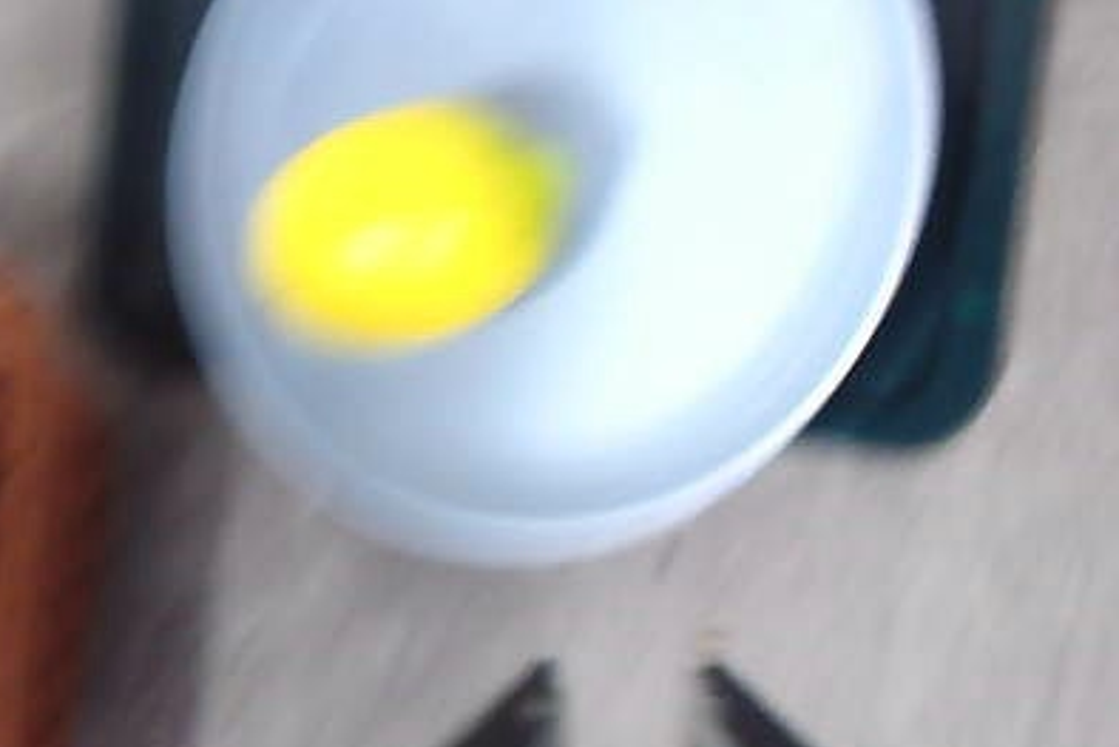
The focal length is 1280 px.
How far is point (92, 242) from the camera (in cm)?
39.7
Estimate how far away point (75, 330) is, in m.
0.402
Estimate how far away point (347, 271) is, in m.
0.300
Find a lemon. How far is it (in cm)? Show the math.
Position in the image: (407, 222)
Edge pixels: (378, 115), (439, 340)
Apparent size = √((439 − 378)² + (340 − 115)²) = 233 px
Physical size ≈ 5.4 cm
Depth = focal length × physical size ÷ apparent size = 1280 × 5.4 ÷ 233 = 29.7 cm
